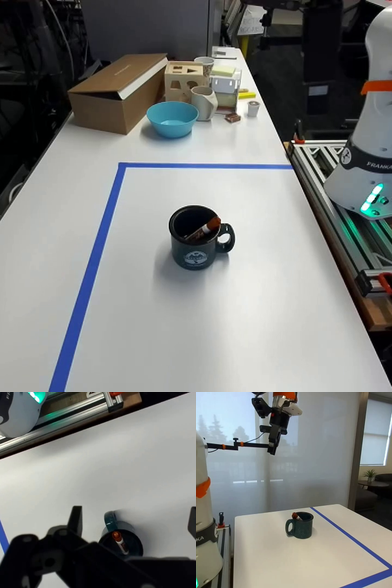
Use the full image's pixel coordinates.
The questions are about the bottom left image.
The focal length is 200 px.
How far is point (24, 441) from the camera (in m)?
0.497
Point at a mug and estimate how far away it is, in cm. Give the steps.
Pixel: (111, 522)
Edges: (105, 526), (142, 551)
Size in pixels = sqrt((142 - 105)**2 + (551 - 526)**2) = 45 px
Physical size ~ 9.9 cm
Distance from the camera = focal length * physical size / size in pixels = 200 * 9.9 / 45 = 44.0 cm
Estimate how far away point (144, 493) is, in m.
0.523
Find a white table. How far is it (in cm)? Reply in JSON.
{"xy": [125, 468], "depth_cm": 51.9}
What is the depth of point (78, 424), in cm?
50.7
